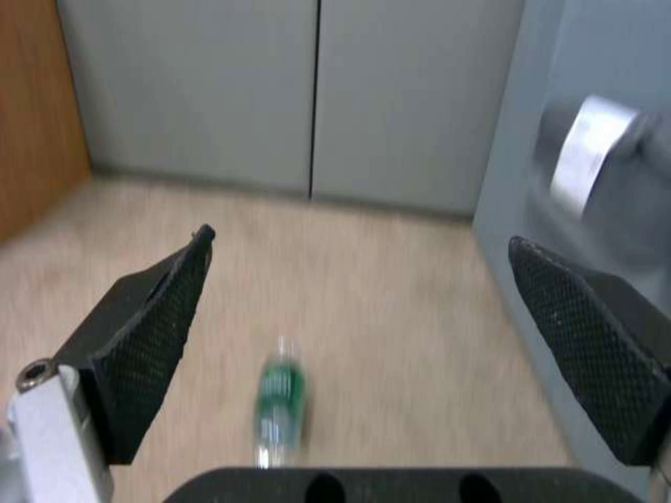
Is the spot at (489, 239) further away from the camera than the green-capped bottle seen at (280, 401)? Yes
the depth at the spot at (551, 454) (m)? 0.415
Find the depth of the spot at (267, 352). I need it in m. 0.485
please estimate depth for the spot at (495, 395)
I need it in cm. 47.1
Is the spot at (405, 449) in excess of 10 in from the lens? Yes
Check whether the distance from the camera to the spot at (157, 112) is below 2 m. Yes
